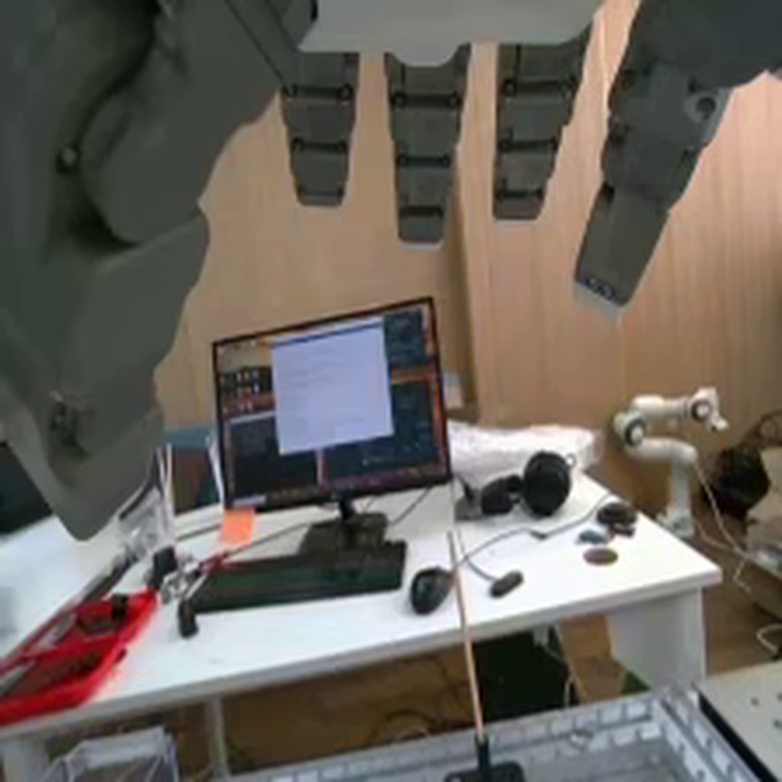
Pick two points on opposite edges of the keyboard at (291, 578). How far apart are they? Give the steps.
True span ≈ 42.6 cm
Endpoints: (198, 590), (402, 565)
Span in the image = √((402 - 198)² + (590 - 565)²) = 206 px
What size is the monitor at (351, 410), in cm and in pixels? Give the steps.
True span ≈ 53.6 cm
Endpoints: (217, 425), (442, 401)
Span in the image = √((442 - 217)² + (425 - 401)²) = 226 px
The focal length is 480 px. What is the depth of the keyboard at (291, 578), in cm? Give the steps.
Depth = focal length · true span / span in the image = 480 · 42.6 / 206 = 99.3 cm
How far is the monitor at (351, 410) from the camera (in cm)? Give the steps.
Depth = focal length · true span / span in the image = 480 · 53.6 / 226 = 113.8 cm
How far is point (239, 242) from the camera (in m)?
2.711
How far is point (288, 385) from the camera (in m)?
1.123
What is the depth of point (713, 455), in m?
2.791
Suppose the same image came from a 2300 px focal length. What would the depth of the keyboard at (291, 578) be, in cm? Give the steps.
Depth = focal length · true span / span in the image = 2300 · 42.6 / 206 = 475.6 cm
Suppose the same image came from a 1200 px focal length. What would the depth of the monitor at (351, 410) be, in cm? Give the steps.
Depth = focal length · true span / span in the image = 1200 · 53.6 / 226 = 284.6 cm
